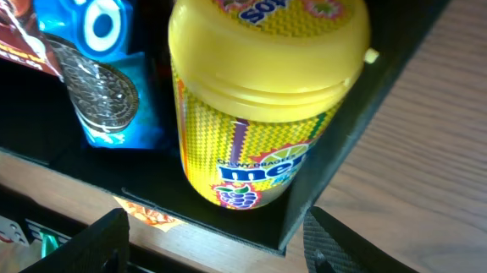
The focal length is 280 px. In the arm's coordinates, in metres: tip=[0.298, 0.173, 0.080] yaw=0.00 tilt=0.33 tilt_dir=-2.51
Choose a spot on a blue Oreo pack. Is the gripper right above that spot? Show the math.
Blue Oreo pack: pixel (85, 5)
Spot straight below the gripper: (224, 193)
Gap right in the picture ≈ -0.050 m
Gap up in the picture ≈ 0.064 m
Picture right, in the arm's axes = (cos(yaw), sin(yaw)) = (cos(0.00), sin(0.00)) = (1.000, 0.000)
Picture up, in the arm's axes = (-sin(yaw), cos(yaw)) = (0.000, 1.000)
Move = gap right × picture right + gap up × picture up = -0.050 × (1.000, 0.000) + 0.064 × (0.000, 1.000) = (-0.050, 0.064) m
Target = tip + move = (0.298, 0.173) + (-0.050, 0.064) = (0.248, 0.237) m
Distance to move = √((-0.050)² + 0.064²) = 0.081 m
Lined up (within 0.02 m)? 0.081 ≥ 0.02, so no
